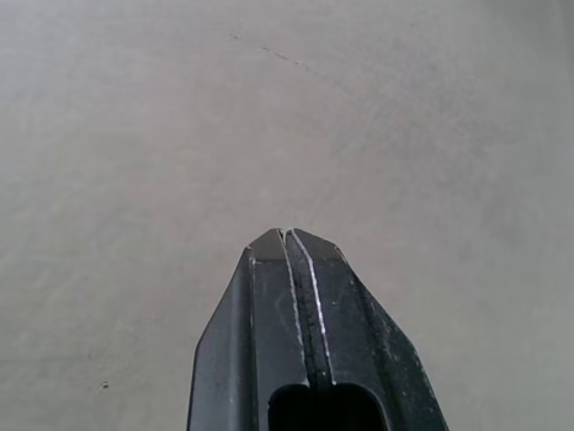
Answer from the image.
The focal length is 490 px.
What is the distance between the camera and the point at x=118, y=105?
Around 12.9 cm
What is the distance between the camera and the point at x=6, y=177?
Around 10.7 cm
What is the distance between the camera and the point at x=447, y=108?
Around 18.6 cm
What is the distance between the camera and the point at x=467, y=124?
Around 18.6 cm
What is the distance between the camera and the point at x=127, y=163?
Around 12.0 cm
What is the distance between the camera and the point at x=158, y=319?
Around 10.3 cm
